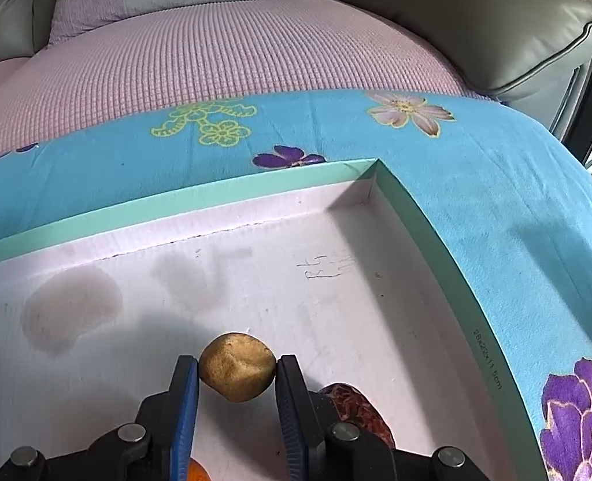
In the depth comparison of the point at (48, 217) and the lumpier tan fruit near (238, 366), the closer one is the lumpier tan fruit near (238, 366).
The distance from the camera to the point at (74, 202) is 8 inches.
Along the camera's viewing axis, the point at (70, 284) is 6 inches out.
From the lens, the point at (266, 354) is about 5 inches away.
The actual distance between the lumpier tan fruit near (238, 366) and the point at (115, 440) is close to 2 inches.
